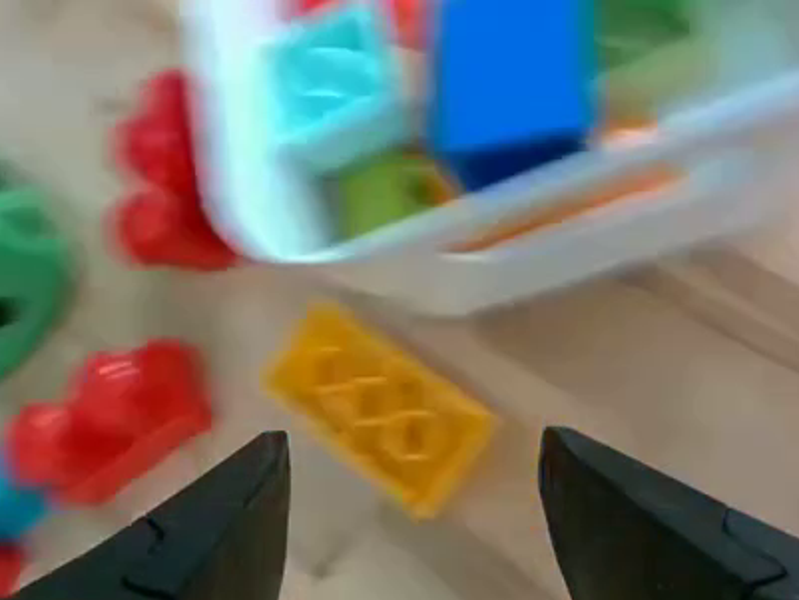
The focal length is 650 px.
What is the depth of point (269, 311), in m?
0.223
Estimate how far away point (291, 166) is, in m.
0.148
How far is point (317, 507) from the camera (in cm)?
20.2
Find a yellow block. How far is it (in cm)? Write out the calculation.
Position in the image: (381, 407)
Opposite edges: (291, 335), (468, 477)
Size in the image = √((468 - 291)² + (477 - 335)²) = 227 px
Real size ≈ 6.5 cm
Depth = focal length · real size / size in the image = 650 · 6.5 / 227 = 18.6 cm
